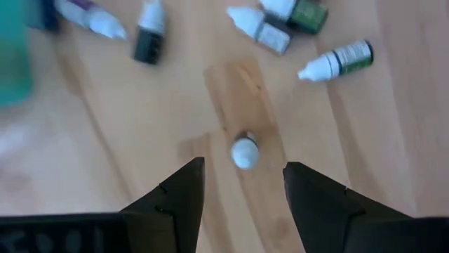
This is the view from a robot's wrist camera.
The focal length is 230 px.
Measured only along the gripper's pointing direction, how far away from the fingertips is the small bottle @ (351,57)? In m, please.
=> I'd say 0.061 m.
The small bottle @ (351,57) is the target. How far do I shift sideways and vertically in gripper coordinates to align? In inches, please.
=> Move 2.9 in right and 1.9 in up.
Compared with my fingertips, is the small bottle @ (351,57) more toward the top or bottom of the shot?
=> The small bottle @ (351,57) is nearer the top of the shot than the fingertips.
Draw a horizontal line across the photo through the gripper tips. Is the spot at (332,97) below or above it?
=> In the photo, the spot at (332,97) is above the gripper tips.
